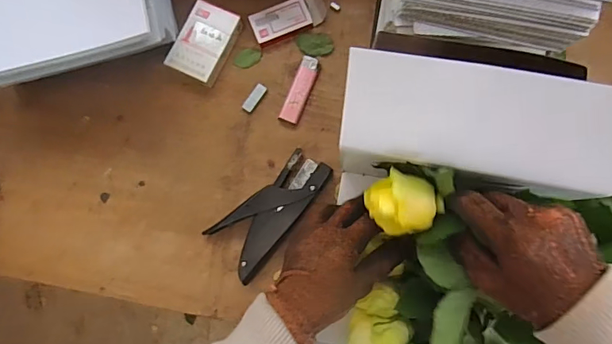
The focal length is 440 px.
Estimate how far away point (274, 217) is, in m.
0.474
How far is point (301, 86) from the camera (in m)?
0.508
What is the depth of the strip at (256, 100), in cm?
51.5
